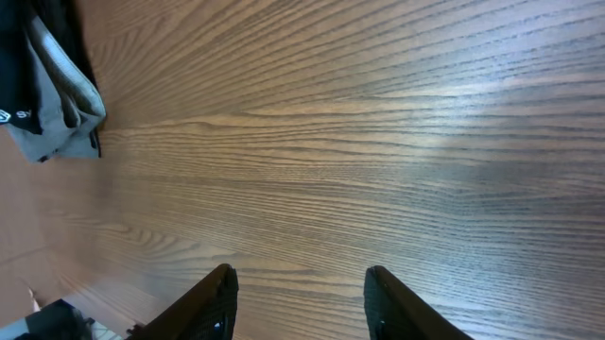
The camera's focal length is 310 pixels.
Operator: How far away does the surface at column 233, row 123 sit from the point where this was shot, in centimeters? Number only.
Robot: 32.4
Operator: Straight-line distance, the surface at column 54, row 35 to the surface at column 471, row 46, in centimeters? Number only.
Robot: 53.1
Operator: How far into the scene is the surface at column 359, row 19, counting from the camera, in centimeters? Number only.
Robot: 23.1
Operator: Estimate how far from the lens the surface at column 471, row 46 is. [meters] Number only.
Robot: 0.196
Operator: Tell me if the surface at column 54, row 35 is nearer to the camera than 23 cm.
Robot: no
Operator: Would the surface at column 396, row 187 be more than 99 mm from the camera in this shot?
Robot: yes
